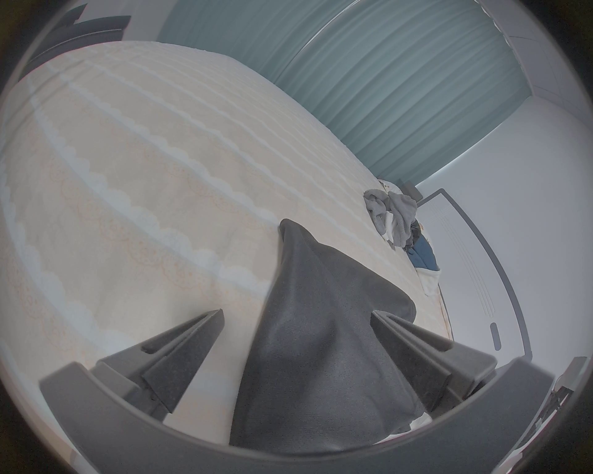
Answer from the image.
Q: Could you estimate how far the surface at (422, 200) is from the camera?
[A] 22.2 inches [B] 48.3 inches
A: [B]
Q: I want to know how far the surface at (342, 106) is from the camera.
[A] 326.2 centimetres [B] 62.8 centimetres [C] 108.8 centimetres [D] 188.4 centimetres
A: [C]
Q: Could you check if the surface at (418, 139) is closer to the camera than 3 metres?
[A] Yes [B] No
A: [A]
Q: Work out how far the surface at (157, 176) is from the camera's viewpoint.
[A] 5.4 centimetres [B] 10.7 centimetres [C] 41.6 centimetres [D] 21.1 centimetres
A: [B]
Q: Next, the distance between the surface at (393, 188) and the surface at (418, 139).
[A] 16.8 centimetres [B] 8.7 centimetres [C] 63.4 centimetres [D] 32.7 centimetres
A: [C]
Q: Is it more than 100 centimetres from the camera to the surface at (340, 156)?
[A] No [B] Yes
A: [A]
